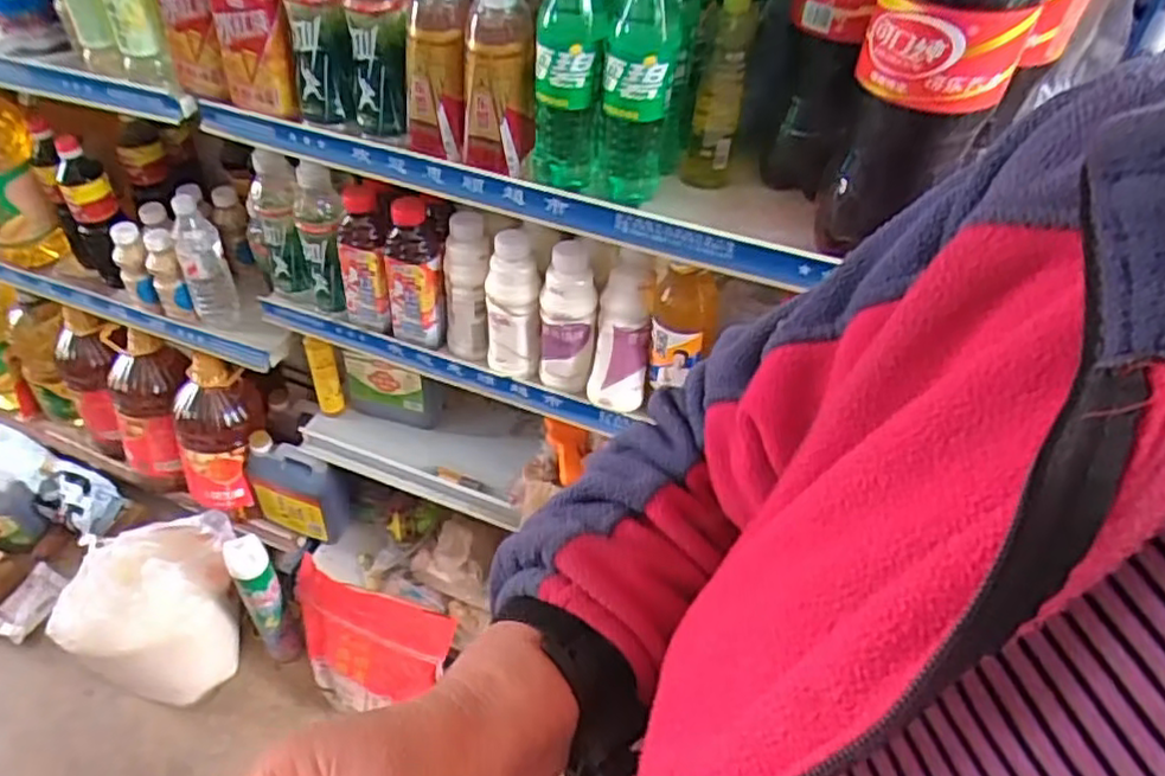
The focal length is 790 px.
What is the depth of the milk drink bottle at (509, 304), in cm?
97.1
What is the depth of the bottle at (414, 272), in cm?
102.3
